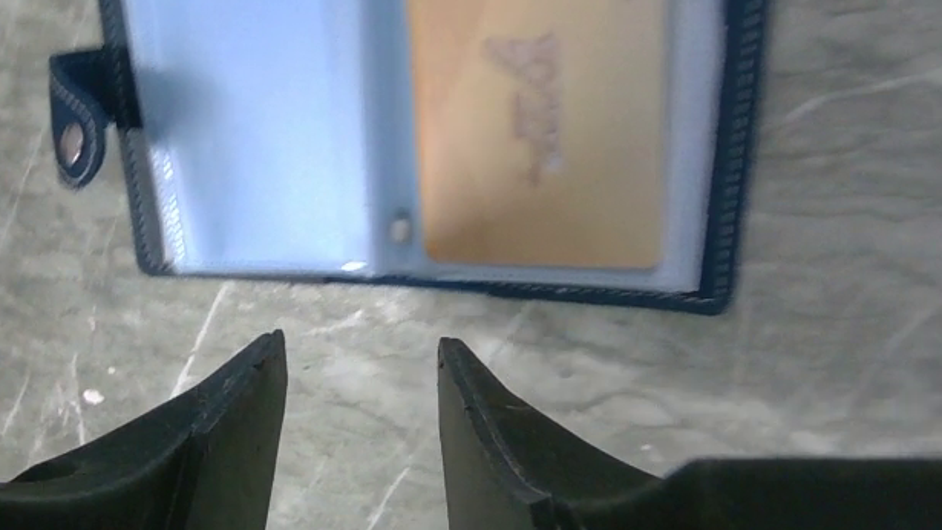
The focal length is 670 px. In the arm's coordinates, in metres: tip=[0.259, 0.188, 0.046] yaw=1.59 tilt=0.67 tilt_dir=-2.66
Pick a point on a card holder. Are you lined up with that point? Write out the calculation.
Card holder: at (265, 62)
Spot straight below the gripper: (409, 298)
Error right in the image ≈ -0.033 m
Error up in the image ≈ 0.062 m
Image right, in the arm's axes = (cos(yaw), sin(yaw)) = (cos(1.59), sin(1.59)) = (-0.019, 1.000)
Image up, in the arm's axes = (-sin(yaw), cos(yaw)) = (-1.000, -0.019)
Move = error right × image right + error up × image up = -0.033 × (-0.019, 1.000) + 0.062 × (-1.000, -0.019) = (-0.061, -0.034) m
New position = tip + move = (0.259, 0.188) + (-0.061, -0.034) = (0.198, 0.154) m
Distance to move = √((-0.061)² + (-0.034)²) = 0.070 m
Lined up (within 0.02 m)? 0.070 ≥ 0.02, so no
